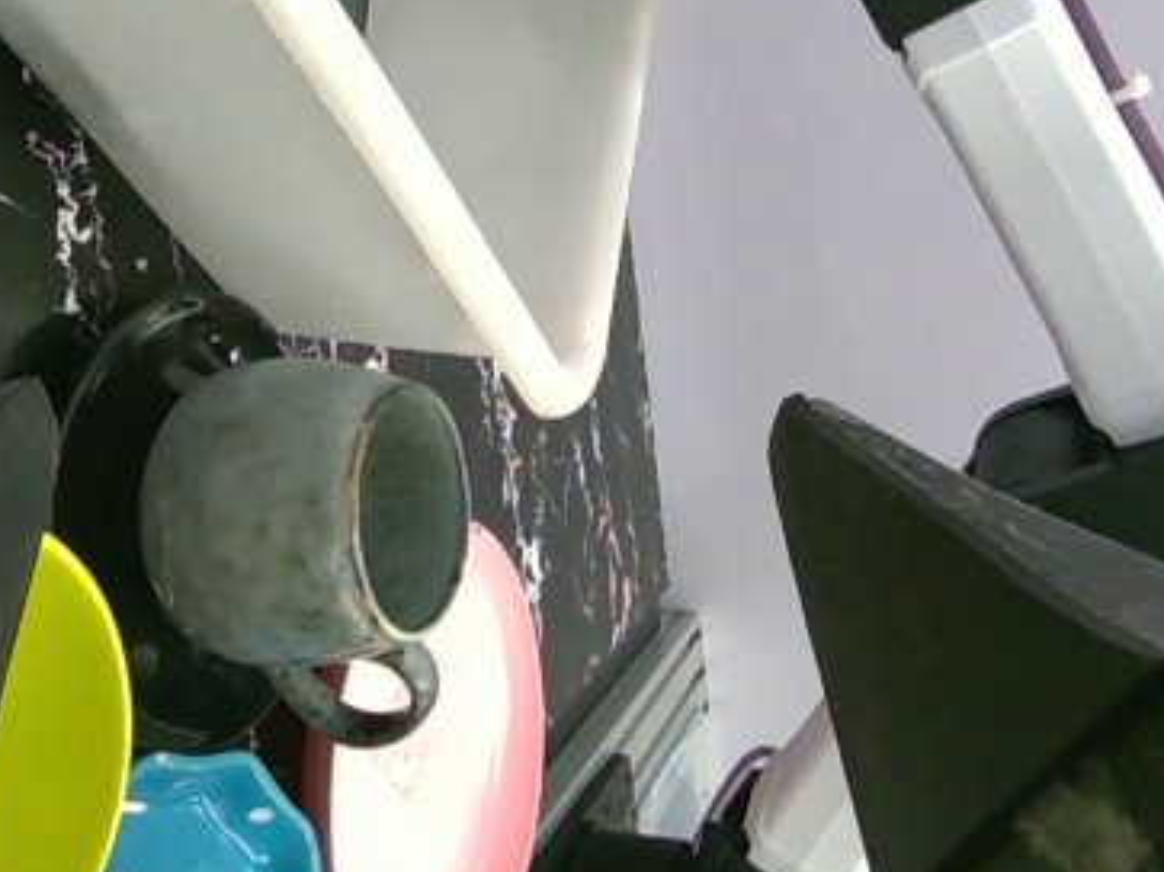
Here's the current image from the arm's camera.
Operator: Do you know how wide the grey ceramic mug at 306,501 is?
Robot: about 10.4 cm
